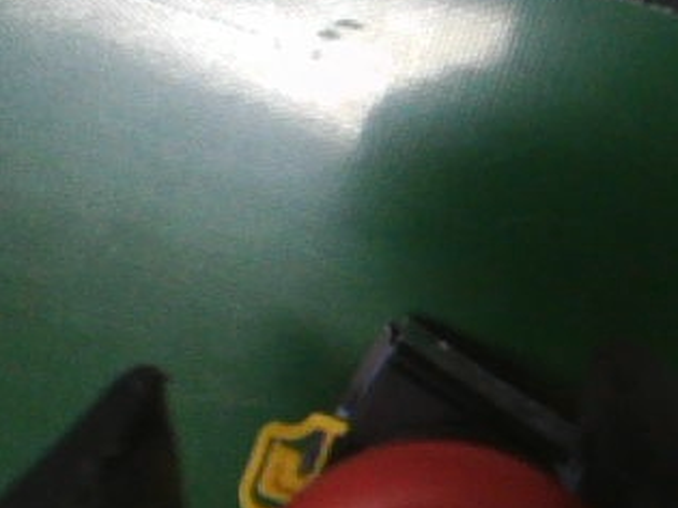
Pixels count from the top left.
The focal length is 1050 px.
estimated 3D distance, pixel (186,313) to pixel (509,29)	7 centimetres
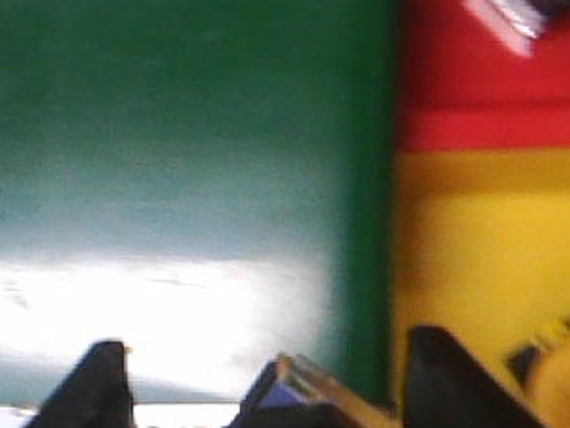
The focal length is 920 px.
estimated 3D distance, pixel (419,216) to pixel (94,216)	12 centimetres
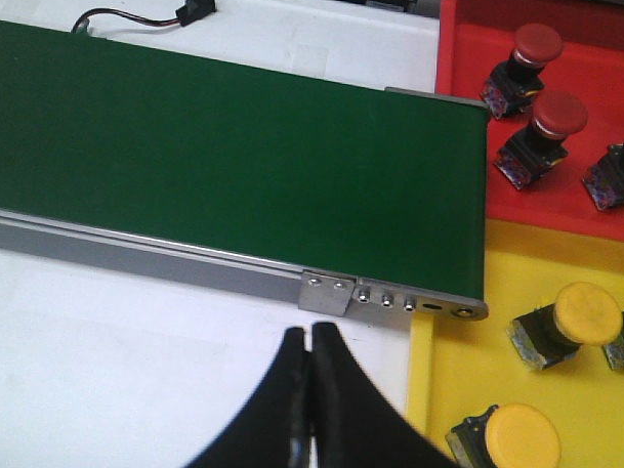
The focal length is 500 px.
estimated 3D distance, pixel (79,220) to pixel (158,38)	24 centimetres
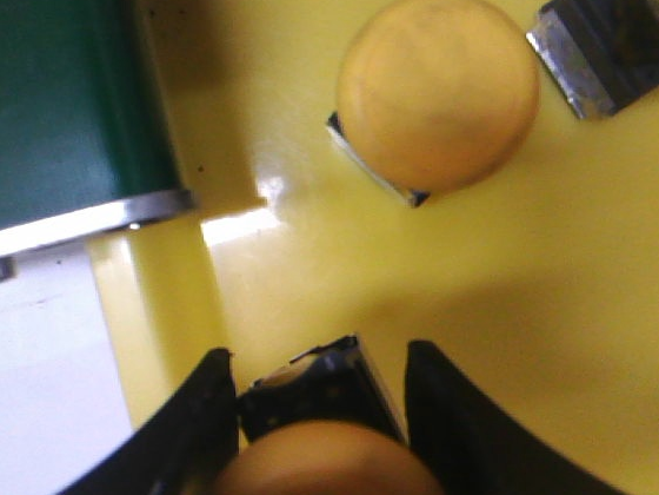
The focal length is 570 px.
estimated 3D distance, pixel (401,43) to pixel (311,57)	8 centimetres
